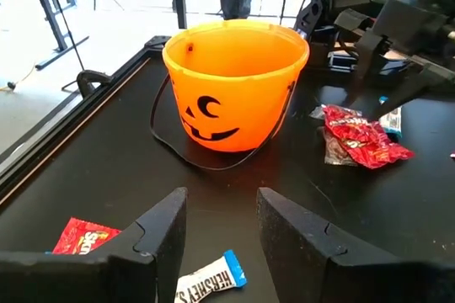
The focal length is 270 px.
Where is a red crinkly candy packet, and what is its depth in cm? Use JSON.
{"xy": [367, 144], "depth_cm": 36.2}
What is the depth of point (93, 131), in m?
0.457
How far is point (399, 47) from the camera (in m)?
0.275
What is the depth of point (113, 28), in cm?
314.1
